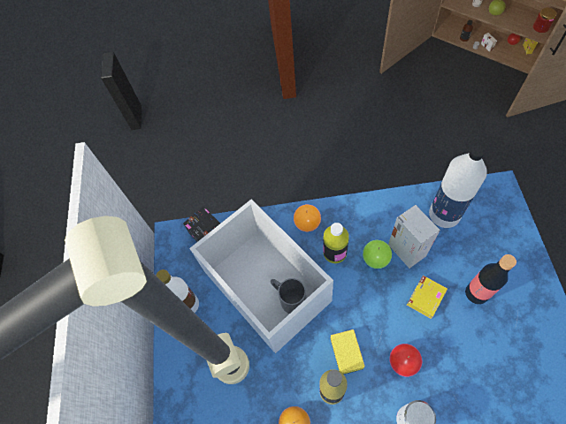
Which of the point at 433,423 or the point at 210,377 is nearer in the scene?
the point at 433,423

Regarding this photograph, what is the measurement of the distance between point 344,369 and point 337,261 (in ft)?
0.941

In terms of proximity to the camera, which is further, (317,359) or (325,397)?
(317,359)

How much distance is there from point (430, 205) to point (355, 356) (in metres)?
0.495

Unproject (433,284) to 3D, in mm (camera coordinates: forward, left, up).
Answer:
(1197, -391, -189)

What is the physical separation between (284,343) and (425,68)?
2.148 metres

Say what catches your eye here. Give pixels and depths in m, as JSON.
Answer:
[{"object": "sponge", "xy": [347, 352], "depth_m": 1.126}, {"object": "mug", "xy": [290, 293], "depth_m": 1.236}, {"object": "bottle", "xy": [332, 386], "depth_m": 0.922}]

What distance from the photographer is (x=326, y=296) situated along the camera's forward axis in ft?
3.741

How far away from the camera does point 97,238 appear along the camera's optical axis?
48.3 cm

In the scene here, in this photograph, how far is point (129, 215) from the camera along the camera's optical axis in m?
1.254

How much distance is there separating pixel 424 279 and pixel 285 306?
370 millimetres

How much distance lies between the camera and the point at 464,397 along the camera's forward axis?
1.096 m

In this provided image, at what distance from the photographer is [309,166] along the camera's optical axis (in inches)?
97.85

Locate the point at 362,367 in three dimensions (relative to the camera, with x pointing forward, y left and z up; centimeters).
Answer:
(111.1, -19.0, -37.6)

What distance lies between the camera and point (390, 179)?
241.2 cm

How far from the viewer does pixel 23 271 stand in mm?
2321

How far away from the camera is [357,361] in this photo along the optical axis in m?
1.114
